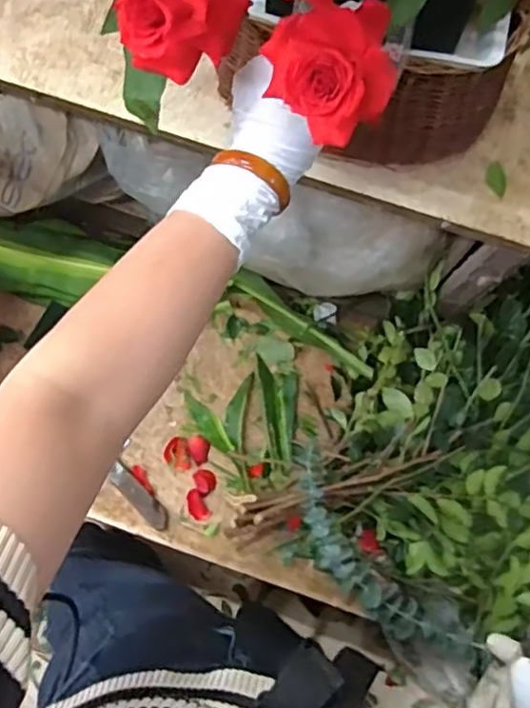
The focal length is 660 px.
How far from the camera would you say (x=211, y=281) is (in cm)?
41.4

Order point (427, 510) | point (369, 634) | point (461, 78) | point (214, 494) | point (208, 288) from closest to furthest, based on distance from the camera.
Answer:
point (208, 288), point (461, 78), point (427, 510), point (214, 494), point (369, 634)

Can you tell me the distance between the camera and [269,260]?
856 millimetres

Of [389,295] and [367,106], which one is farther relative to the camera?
[389,295]

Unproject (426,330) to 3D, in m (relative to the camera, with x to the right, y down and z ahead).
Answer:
(0.223, -0.033, 0.925)

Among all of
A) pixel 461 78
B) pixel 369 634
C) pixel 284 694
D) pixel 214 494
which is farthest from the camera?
pixel 369 634

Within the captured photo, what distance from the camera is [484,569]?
915 mm

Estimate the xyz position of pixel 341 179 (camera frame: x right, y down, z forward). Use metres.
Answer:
(0.075, -0.171, 0.641)

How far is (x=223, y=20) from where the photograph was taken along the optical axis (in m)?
0.382

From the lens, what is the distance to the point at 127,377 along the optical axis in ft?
1.176

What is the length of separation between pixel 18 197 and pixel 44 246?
19.7 centimetres

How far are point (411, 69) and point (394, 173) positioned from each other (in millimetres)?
144

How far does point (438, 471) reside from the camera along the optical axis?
90.0 cm

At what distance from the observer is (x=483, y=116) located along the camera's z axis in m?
0.596

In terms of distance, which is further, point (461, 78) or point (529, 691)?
point (461, 78)

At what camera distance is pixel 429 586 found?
95.0cm

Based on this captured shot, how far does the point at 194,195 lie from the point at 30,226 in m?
0.668

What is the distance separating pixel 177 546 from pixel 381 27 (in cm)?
77.0

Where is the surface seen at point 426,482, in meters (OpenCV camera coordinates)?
(0.212, 0.167, 0.899)

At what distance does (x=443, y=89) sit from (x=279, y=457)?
58.5cm

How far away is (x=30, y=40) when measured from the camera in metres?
0.650

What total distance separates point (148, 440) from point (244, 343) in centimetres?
19.9

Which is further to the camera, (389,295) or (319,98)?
(389,295)
